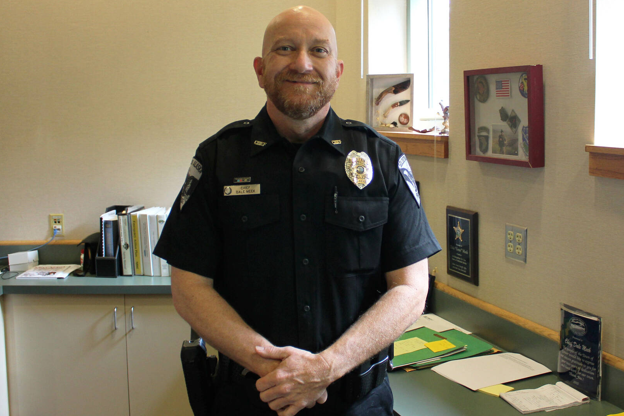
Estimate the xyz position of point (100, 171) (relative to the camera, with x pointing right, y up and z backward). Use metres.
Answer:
(-1.13, 0.20, -3.26)

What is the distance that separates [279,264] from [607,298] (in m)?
0.92

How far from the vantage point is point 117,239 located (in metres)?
3.01

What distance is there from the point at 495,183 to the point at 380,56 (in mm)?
1088

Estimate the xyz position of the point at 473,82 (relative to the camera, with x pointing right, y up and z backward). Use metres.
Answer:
(0.57, 0.44, -2.14)

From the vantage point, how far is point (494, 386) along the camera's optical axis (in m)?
1.80

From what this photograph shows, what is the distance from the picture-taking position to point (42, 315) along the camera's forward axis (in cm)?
290

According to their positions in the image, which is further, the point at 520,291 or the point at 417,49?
the point at 417,49

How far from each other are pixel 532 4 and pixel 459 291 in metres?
1.06

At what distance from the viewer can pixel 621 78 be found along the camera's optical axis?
5.48ft

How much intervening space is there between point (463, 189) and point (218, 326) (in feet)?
4.08

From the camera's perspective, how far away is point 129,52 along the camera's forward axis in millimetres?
3213

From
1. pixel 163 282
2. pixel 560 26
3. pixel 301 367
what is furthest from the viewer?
pixel 163 282

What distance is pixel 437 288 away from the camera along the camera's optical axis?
245 cm

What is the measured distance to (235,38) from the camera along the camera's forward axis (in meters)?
3.26

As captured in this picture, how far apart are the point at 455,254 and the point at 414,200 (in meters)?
0.88

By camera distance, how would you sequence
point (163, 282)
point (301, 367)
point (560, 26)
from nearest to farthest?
point (301, 367) < point (560, 26) < point (163, 282)

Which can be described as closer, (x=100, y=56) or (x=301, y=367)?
(x=301, y=367)

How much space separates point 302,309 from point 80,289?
5.78 ft

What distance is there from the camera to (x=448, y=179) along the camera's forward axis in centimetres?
238

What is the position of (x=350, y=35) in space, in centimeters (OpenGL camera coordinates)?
(19, 87, -308)

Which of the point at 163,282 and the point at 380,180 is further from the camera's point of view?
the point at 163,282

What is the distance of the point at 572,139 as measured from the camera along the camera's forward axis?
5.76 ft
